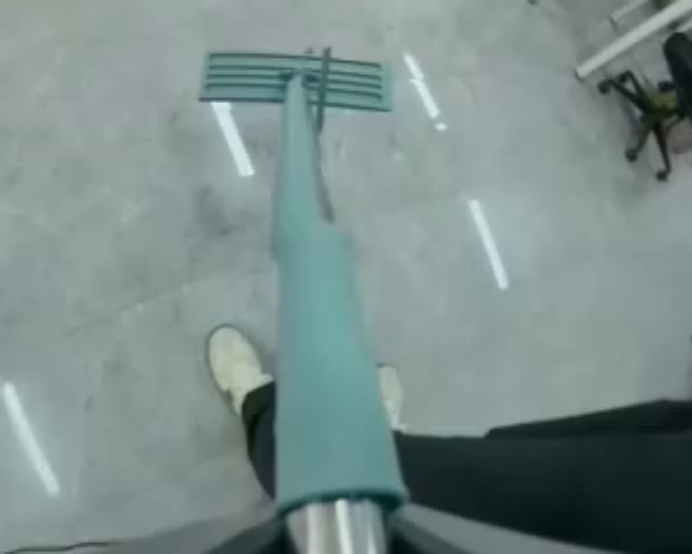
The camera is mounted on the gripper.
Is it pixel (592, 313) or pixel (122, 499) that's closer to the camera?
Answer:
pixel (122, 499)
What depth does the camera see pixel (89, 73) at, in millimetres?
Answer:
697
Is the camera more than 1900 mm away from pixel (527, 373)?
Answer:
No.
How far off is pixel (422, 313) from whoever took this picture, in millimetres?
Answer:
891
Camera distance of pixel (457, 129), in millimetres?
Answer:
1061
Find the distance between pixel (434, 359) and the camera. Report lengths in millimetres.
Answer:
879
